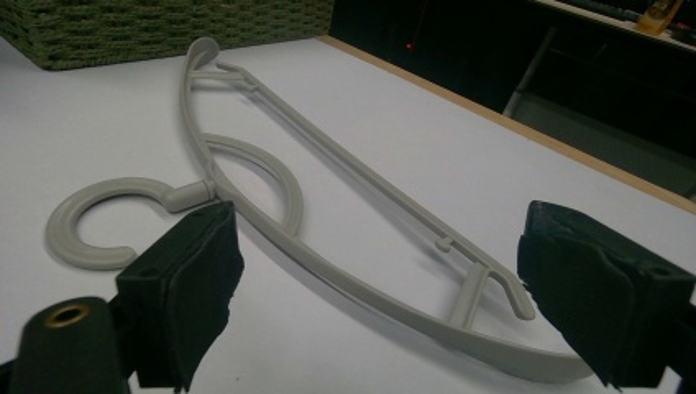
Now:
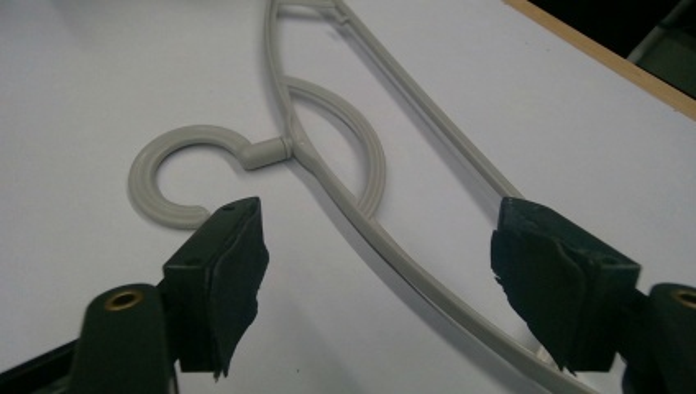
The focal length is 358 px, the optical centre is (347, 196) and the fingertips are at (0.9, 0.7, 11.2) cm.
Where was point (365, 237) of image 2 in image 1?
[289, 254]
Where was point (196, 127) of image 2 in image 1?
[116, 180]
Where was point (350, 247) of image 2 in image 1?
[277, 264]
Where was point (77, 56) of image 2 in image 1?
out of view
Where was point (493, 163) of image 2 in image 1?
[399, 189]
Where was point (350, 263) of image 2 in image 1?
[278, 278]
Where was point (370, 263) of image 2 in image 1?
[296, 276]
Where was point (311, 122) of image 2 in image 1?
[230, 169]
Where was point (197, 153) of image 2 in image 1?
[120, 203]
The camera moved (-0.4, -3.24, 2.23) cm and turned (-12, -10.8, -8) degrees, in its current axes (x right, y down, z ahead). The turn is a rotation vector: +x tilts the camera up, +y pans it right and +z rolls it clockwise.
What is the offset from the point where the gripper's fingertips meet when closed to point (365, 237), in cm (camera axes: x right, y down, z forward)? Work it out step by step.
In image 1: (289, 254)
Lens distortion: small
With the camera's turn undone = (289, 254) rotated by (12, 10.8, 8) degrees = (355, 175)
Shift in y = 175 - 237 = -62 px
Pixels from centre = 175 - 196 = -21 px
Depth = (focal length * move down - pixels from centre * move ahead) / shift = (358 * (-3.24) - (-21) * 2.23) / (-62) = (-1159.92 - (-46.83)) / (-62) = -1113.09 / (-62) = 18.0 cm
Right of the camera = (x - centre x) * depth / focal length = (365 - 347) * 18.0 / 358 = 0.9 cm
Down from the camera = (y - centre y) * depth / focal length = (237 - 196) * 18.0 / 358 = 2.1 cm
From the fingertips = (right, down, depth) - fingertips = (0.9, 2.1, 18.0) - (0.9, 0.7, 11.2) = (0.0, 1.4, 6.8) cm
Between the fingers? no
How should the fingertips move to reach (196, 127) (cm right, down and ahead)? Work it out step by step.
In image 1: (116, 180)
Lens distortion: small
With the camera's turn undone = (116, 180) rotated by (12, 10.8, 8) degrees = (204, 82)
Shift in y = 82 - 127 = -45 px
Pixels from centre = 82 - 196 = -114 px
Depth = (focal length * move down - pixels from centre * move ahead) / shift = (358 * (-3.24) - (-114) * 2.23) / (-45) = (-1159.92 - (-254.22)) / (-45) = -905.7 / (-45) = 20.1 cm
Right of the camera = (x - centre x) * depth / focal length = (196 - 347) * 20.1 / 358 = -8.5 cm
Down from the camera = (y - centre y) * depth / focal length = (127 - 196) * 20.1 / 358 = -3.9 cm
From the fingertips = (right, down, depth) - fingertips = (-8.5, -3.9, 20.1) - (0.9, 0.7, 11.2) = (-9.4, -4.6, 8.9) cm
Between the fingers? no
